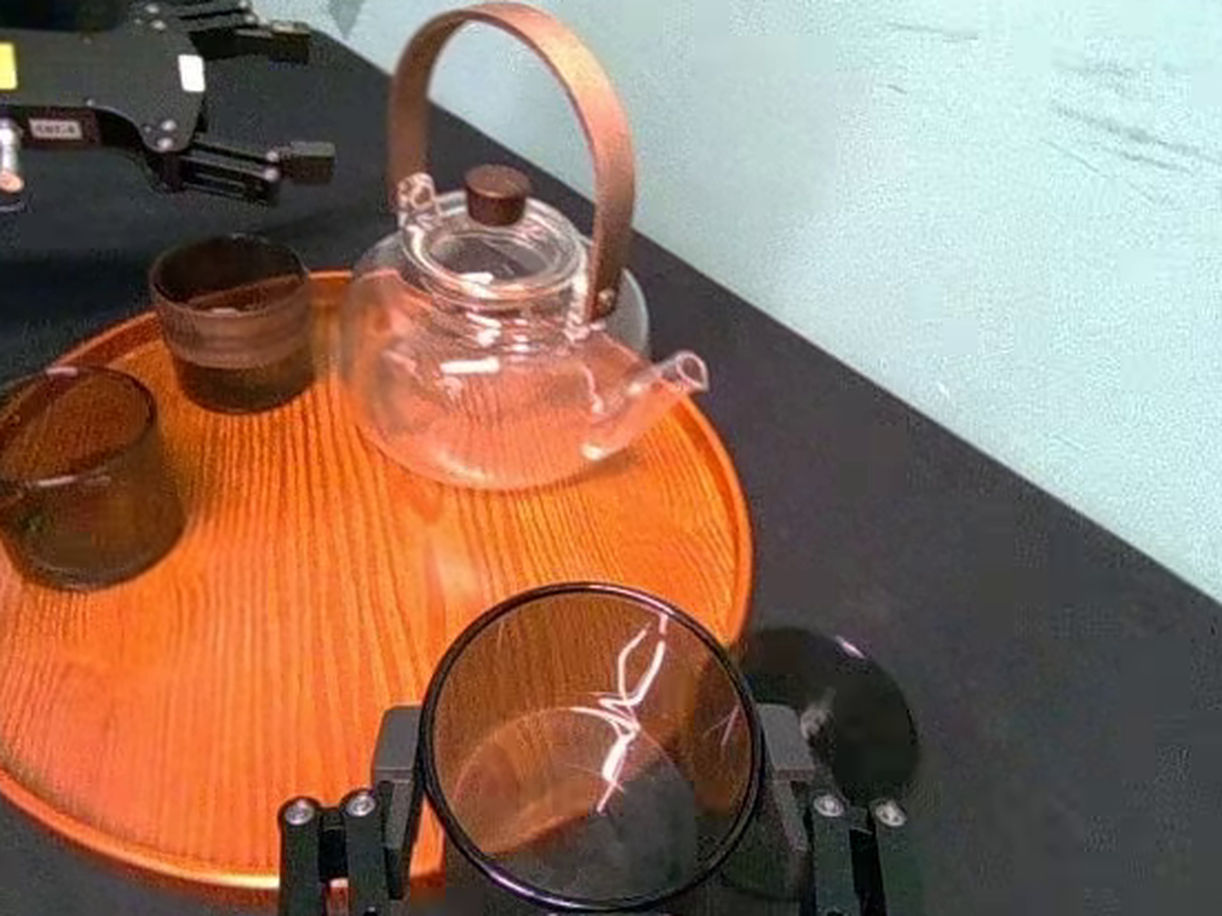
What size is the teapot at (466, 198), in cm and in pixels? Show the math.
True size ~ 18.7 cm
Edge pixels: (414, 34), (556, 480)
Size in pixels = sqrt((556 - 414)**2 + (480 - 34)**2) = 468 px
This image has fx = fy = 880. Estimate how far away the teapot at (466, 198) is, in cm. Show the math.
Distance = focal length * true size / size in pixels = 880 * 18.7 / 468 = 35.2 cm
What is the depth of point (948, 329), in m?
0.45
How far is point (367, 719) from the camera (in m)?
0.30
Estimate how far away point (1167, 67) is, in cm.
32.8
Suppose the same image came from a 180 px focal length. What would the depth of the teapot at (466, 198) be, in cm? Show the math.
Distance = focal length * true size / size in pixels = 180 * 18.7 / 468 = 7.2 cm
